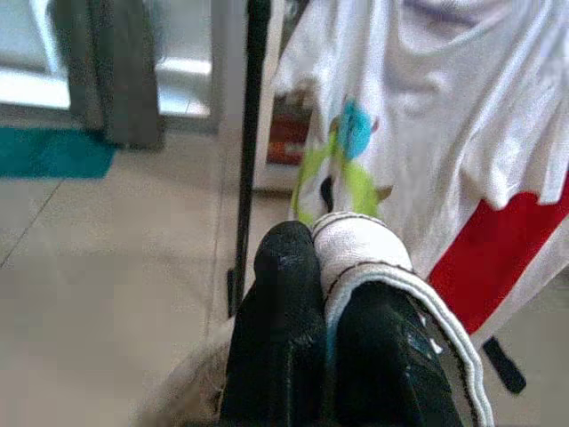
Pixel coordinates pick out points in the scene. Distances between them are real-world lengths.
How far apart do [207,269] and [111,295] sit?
24.6cm

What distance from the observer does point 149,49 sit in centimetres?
109.9

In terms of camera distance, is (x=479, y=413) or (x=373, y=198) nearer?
(x=479, y=413)

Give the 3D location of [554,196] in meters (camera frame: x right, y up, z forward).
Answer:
(0.333, 0.022, 0.450)

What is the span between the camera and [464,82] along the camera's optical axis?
0.46 metres

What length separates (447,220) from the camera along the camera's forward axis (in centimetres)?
55.3

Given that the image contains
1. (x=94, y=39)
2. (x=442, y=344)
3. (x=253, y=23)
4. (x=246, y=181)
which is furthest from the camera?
(x=94, y=39)

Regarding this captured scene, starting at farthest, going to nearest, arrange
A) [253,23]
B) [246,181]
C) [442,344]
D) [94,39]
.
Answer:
[94,39] > [246,181] > [253,23] > [442,344]

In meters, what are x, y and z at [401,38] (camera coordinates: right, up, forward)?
(0.151, 0.234, 0.481)

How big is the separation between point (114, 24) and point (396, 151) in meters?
0.93

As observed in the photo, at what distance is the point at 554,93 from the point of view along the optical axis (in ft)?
1.35

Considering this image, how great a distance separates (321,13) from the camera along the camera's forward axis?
20.44 inches

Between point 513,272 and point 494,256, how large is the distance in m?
0.04

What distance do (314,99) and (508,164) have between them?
0.30 metres

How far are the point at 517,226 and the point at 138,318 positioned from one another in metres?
0.81

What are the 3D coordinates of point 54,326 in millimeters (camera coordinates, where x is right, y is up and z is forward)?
(-538, -260, 828)

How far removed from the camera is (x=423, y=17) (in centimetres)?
45.6

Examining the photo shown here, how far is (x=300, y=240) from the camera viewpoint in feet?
0.25

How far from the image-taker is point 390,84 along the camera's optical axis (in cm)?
51.8

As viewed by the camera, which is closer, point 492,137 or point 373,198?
point 492,137

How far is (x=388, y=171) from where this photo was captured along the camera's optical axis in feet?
1.96

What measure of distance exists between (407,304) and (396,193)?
22.38 inches

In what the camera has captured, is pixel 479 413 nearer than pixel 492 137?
Yes
